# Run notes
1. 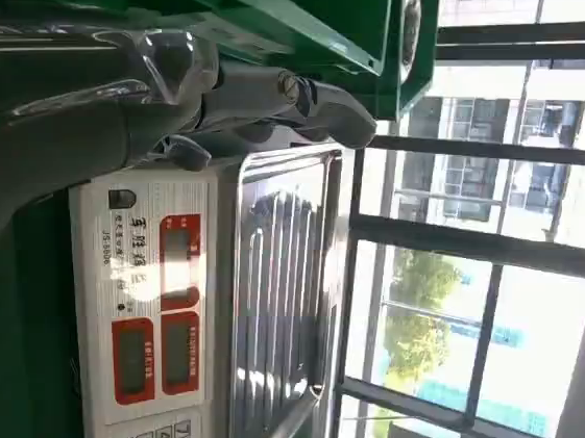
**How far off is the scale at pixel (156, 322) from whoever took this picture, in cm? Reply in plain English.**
That's 30.3 cm.

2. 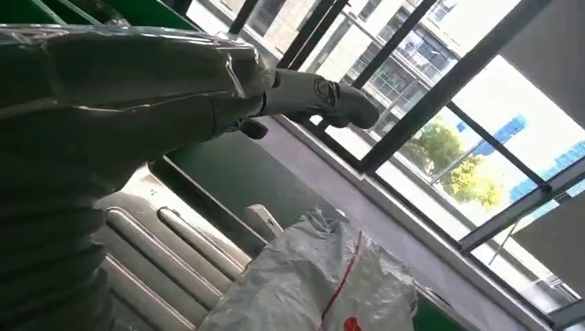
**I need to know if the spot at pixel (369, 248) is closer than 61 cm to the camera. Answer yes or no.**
yes

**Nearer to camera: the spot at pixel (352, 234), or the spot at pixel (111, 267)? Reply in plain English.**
That would be the spot at pixel (111, 267).

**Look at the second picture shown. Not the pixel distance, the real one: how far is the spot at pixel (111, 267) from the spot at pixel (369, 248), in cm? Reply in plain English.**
26.4 cm or so.

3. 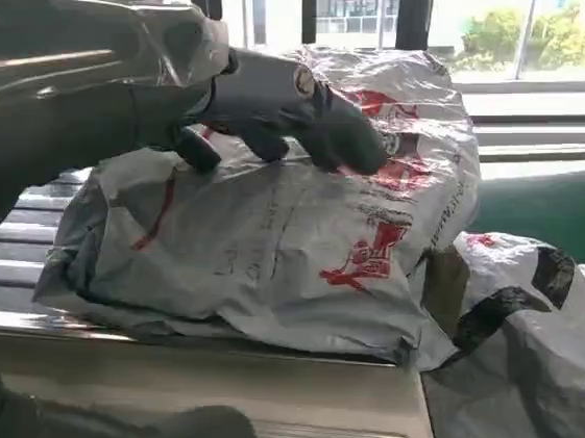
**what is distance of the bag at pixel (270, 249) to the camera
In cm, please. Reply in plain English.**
15.3 cm.

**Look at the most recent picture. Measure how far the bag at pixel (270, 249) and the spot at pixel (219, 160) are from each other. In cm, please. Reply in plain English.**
Looks like 4.7 cm.

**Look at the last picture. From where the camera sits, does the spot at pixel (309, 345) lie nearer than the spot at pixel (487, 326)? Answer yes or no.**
yes

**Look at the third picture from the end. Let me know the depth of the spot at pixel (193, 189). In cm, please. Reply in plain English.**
Its depth is about 29.7 cm.

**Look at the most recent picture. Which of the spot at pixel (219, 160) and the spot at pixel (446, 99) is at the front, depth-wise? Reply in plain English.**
The spot at pixel (219, 160) is closer.

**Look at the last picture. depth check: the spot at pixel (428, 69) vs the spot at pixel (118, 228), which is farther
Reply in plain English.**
That's the spot at pixel (428, 69).

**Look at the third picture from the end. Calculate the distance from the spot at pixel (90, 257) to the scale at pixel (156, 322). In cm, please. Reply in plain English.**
About 6.6 cm.

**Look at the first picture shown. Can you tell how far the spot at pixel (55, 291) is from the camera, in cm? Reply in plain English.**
About 28.4 cm.

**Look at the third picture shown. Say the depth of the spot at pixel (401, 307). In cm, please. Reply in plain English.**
That's 13.8 cm.

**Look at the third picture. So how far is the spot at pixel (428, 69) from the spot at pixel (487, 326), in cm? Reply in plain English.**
I'd say 16.9 cm.

